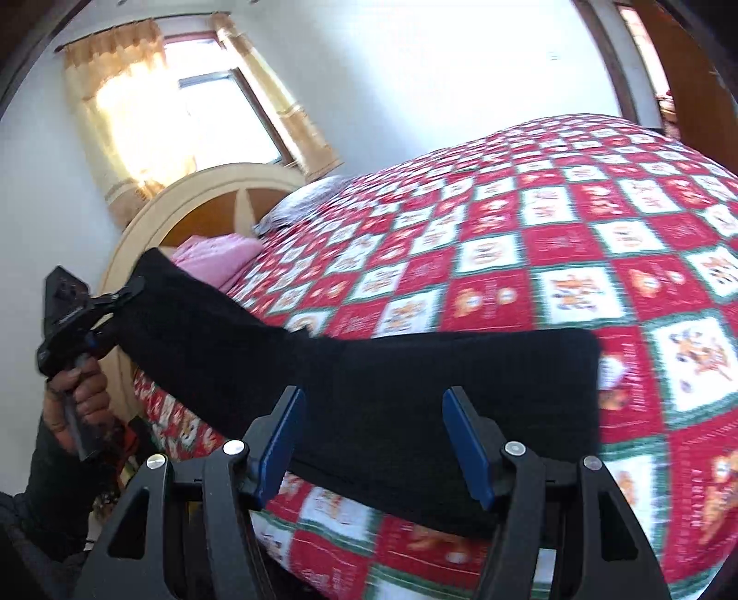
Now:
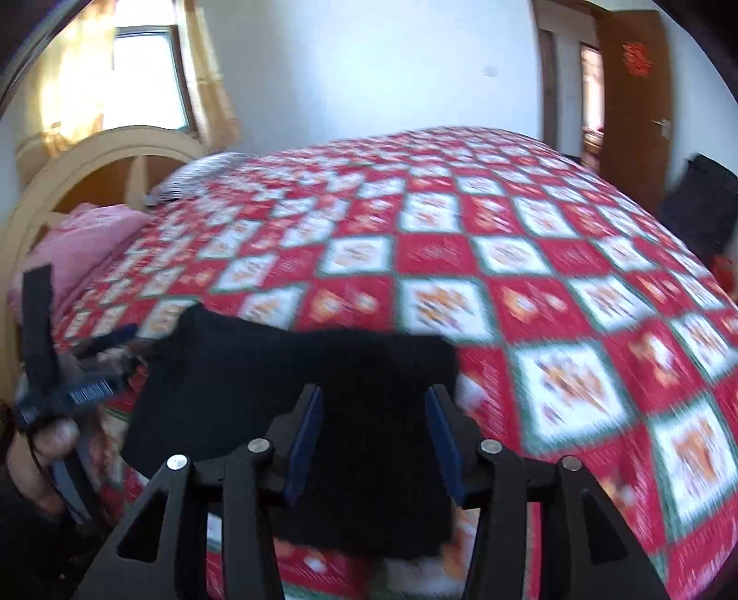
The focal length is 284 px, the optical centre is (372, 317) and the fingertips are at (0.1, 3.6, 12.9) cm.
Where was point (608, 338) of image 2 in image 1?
[726, 307]
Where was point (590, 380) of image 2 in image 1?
[715, 349]
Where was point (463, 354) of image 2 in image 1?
[602, 336]
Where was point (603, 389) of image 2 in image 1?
[727, 357]
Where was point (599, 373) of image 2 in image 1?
[722, 342]
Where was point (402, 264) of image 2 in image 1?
[532, 257]
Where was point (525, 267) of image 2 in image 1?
[643, 246]
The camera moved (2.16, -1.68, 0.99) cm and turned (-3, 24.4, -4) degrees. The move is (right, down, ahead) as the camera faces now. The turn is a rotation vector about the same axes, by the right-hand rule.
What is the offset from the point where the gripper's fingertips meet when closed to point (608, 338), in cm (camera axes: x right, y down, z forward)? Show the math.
Match in image 1: (726, 307)
Lens distortion: too large to triangulate
Depth ≈ 19.0 cm
Right of the camera ≈ 21.3 cm
Down from the camera ≈ 1.9 cm
Offset = (right, down, depth) - fingertips = (21.3, 1.9, 19.0) - (0.1, 3.6, 12.9) = (21.2, -1.7, 6.1) cm
If I closed now, would that point be between the fingertips? no
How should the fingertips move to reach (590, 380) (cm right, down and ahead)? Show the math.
Match in image 1: (715, 349)
Lens distortion: too large to triangulate
Depth ≈ 16.8 cm
Right of the camera ≈ 16.9 cm
Down from the camera ≈ 4.8 cm
Offset = (right, down, depth) - fingertips = (16.9, 4.8, 16.8) - (0.1, 3.6, 12.9) = (16.8, 1.2, 3.9) cm
If I closed now, would that point be between the fingertips? no
